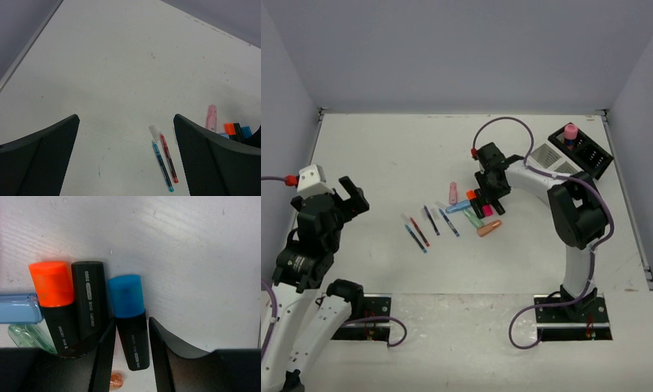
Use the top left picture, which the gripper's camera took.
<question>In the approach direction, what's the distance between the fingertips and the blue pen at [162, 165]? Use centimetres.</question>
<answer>Roughly 5.1 centimeters</answer>
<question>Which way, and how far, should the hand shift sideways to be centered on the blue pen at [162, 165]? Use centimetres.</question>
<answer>Right: 7.8 centimeters</answer>
